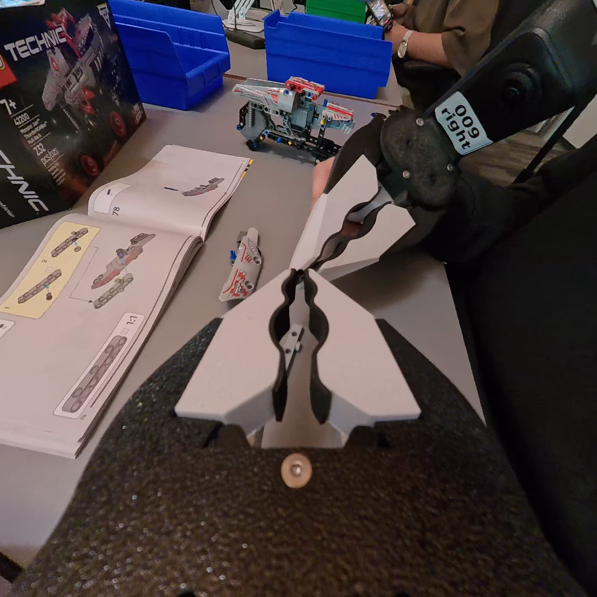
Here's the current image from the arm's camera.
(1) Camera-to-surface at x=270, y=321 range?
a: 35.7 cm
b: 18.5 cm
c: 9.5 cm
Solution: c
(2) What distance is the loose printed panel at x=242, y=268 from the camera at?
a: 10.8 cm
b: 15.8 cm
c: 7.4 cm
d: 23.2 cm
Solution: d
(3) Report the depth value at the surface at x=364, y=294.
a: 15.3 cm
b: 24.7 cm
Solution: b
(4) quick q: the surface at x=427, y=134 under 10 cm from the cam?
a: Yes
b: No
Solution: b
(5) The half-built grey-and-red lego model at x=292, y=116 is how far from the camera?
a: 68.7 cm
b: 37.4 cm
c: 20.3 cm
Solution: b
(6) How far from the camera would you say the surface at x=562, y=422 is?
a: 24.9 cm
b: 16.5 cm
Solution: b
